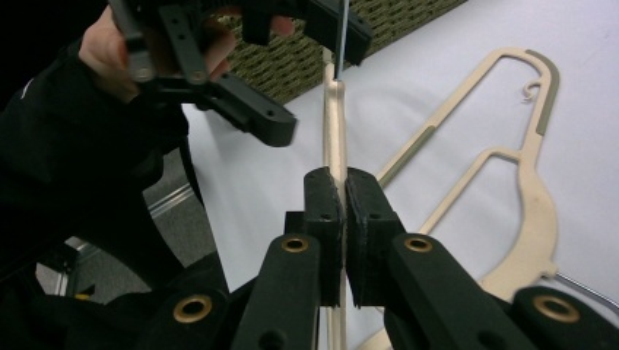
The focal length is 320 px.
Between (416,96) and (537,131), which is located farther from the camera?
(416,96)

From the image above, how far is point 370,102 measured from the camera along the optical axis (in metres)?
0.338

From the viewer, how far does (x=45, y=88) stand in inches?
8.93

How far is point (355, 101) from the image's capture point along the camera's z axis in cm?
34.9

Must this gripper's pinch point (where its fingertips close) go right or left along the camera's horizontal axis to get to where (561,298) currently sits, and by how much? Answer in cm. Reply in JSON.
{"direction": "right", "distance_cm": 3.6}

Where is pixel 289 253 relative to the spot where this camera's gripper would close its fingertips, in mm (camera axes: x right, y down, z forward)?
(-13, 9, -43)

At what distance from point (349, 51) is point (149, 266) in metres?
0.443

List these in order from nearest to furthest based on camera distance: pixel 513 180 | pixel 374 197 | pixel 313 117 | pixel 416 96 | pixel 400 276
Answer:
pixel 400 276
pixel 374 197
pixel 513 180
pixel 416 96
pixel 313 117

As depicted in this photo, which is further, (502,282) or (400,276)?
(502,282)

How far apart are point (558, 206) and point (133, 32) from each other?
0.261 meters

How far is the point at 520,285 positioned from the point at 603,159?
0.113 m

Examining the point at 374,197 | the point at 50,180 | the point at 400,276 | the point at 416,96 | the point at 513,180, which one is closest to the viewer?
the point at 400,276

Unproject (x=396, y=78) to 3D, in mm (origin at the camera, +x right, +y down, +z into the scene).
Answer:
(98, -109, 353)

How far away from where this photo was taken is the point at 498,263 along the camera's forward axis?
7.54 inches

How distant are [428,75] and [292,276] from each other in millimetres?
331

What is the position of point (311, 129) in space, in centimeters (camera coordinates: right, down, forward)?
(0.4, -5.1, 34.2)

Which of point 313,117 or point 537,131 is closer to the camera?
point 537,131

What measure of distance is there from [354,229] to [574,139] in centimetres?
23.6

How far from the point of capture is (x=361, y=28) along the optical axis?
167 millimetres

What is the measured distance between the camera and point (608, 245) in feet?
0.585

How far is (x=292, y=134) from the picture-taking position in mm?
148

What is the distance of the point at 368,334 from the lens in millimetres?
189

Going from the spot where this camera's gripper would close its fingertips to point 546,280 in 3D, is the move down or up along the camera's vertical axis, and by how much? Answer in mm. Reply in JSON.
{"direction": "down", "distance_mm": 51}

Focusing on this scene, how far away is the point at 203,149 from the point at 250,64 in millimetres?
116

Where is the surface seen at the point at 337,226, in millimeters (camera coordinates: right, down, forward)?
(8, 13, 80)

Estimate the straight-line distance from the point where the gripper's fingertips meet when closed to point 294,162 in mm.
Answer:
205

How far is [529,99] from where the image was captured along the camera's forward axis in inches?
10.54
